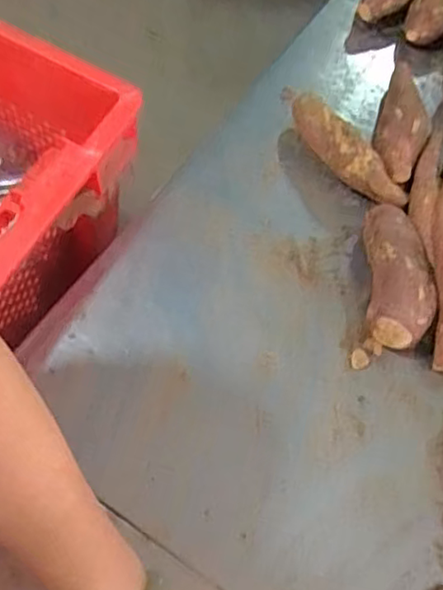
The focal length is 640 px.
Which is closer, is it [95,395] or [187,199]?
[95,395]

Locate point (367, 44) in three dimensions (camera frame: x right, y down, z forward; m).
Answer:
(0.172, -0.295, 0.780)

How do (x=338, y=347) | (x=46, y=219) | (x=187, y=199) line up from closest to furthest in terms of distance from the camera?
(x=46, y=219), (x=338, y=347), (x=187, y=199)

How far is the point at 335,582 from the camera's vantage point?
49.0 centimetres

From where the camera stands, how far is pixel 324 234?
0.639 metres

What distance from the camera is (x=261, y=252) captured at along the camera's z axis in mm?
625

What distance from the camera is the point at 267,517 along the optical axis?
0.510 meters

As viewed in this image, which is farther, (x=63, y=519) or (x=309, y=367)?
(x=309, y=367)

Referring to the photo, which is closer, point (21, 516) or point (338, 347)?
point (21, 516)

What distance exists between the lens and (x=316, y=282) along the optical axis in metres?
0.616

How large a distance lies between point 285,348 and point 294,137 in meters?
0.245

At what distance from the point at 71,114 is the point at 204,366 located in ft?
0.975

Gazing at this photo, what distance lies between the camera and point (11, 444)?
1.173 ft

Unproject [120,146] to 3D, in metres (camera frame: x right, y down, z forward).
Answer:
(-0.102, -0.148, 0.646)

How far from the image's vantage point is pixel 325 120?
66.1 centimetres

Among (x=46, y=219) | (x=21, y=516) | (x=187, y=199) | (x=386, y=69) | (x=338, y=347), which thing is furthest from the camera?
(x=386, y=69)

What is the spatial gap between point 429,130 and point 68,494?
0.550 metres

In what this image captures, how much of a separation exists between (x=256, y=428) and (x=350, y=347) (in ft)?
0.380

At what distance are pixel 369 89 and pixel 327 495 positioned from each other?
0.458 m

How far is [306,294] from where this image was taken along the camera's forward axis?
0.609 metres

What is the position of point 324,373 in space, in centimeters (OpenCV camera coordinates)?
(9.1, 7.0, 56.4)

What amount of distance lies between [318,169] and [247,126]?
0.099 metres

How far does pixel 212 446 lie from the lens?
1.756ft
